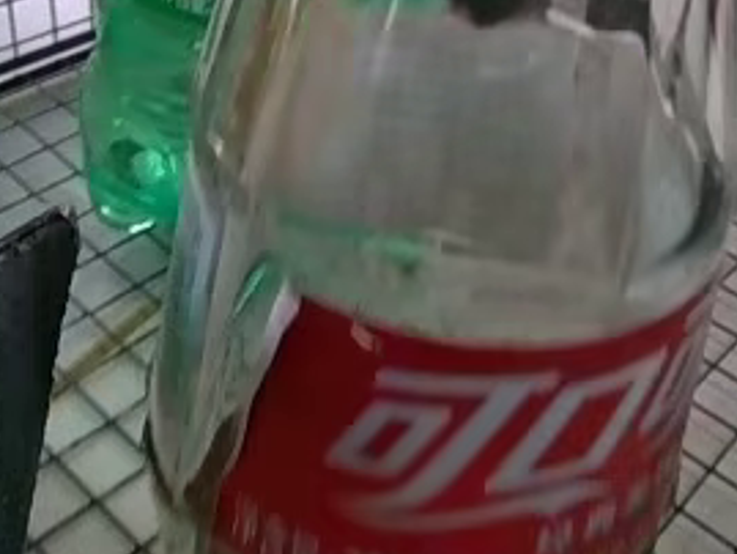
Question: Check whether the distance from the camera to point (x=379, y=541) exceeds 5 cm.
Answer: Yes

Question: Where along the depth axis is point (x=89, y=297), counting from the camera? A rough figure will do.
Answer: 23 cm

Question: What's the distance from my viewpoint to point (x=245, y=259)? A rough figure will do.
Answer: 8 cm

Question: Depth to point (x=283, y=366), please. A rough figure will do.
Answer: 8 cm

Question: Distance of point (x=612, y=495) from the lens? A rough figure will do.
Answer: 9 cm

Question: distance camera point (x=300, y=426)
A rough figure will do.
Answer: 8 cm

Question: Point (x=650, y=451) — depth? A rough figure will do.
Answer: 9 cm

